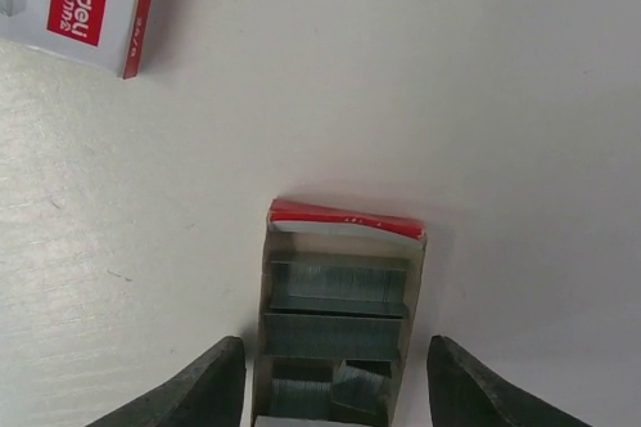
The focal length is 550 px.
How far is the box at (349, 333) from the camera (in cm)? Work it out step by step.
Physical size ≈ 3.9 cm
Edges: (259, 321), (409, 342)
Size in pixels = √((409 − 259)² + (342 − 321)²) = 151 px
Depth = focal length × physical size / size in pixels = 550 × 3.9 / 151 = 14.2 cm
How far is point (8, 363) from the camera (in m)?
0.153
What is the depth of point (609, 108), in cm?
12.8
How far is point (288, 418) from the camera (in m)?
0.152
